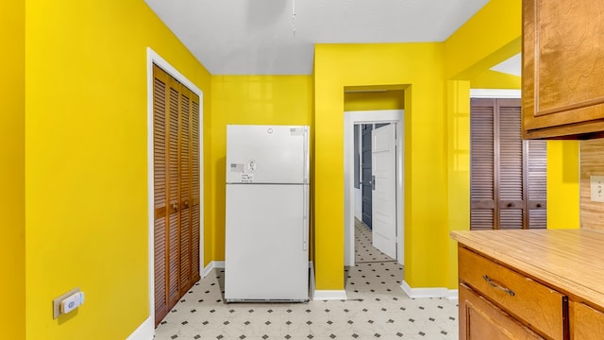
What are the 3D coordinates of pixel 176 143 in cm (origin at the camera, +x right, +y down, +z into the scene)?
(-117, -25, 255)

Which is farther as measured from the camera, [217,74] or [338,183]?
[217,74]

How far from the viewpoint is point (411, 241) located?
8.84 ft

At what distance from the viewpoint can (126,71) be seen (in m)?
1.80

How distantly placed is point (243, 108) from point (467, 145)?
8.42 ft

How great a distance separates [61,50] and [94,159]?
0.55m

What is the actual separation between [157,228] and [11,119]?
130 centimetres

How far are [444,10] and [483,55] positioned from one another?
1.49 feet

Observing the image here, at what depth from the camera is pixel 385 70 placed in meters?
2.68

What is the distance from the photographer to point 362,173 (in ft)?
19.4

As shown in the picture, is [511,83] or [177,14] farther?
[511,83]

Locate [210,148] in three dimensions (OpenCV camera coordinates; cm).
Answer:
(-116, -27, 351)

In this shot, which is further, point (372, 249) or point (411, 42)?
point (372, 249)

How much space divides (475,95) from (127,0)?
11.2 feet

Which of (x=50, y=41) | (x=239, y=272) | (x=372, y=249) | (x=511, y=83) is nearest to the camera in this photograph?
(x=50, y=41)

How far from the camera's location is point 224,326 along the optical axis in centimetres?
222

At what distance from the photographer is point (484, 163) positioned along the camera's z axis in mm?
3162

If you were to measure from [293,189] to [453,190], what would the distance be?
1528 millimetres

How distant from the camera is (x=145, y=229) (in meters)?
2.01

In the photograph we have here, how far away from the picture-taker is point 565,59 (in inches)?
39.1

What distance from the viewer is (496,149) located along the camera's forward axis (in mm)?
3156

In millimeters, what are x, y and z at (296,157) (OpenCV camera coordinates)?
(-48, -118, 2539)

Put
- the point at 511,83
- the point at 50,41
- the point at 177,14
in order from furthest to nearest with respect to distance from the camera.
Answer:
the point at 511,83 → the point at 177,14 → the point at 50,41
